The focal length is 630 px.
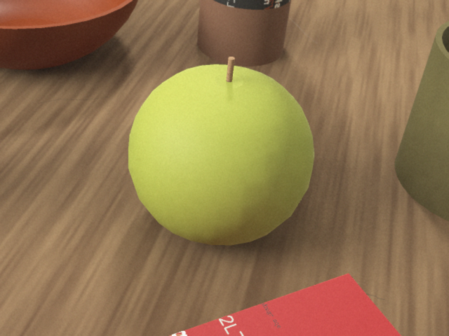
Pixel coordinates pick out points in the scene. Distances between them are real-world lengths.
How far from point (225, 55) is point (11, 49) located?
13.7 centimetres

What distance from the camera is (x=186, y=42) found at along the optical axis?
43.6 cm

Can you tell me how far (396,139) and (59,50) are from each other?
19.8cm

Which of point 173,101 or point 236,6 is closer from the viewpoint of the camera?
point 173,101

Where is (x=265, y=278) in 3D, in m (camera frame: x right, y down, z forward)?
(0.018, 0.047, 0.271)

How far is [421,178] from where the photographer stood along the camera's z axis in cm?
31.4

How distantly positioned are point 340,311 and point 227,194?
7.1 cm

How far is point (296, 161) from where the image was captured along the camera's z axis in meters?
0.25

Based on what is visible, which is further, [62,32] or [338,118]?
[338,118]

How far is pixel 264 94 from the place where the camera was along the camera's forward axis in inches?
9.89

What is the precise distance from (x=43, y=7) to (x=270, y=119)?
263mm

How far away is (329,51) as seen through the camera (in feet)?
1.46

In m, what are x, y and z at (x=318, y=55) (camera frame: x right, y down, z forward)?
(0.065, -0.078, 0.438)

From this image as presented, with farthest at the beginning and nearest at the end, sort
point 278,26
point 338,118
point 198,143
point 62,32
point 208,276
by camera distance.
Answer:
1. point 278,26
2. point 338,118
3. point 62,32
4. point 208,276
5. point 198,143

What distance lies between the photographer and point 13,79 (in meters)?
0.38

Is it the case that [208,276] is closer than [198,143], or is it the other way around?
[198,143]

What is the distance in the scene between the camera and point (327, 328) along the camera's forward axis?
0.594 feet

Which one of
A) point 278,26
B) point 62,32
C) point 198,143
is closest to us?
point 198,143

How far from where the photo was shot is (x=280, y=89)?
0.26 metres

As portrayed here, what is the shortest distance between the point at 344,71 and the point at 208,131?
21.2 centimetres

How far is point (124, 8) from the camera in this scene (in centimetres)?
36.5

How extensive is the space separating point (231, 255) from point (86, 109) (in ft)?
0.44

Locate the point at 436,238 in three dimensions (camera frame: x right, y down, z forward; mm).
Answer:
(101, 34, 301)
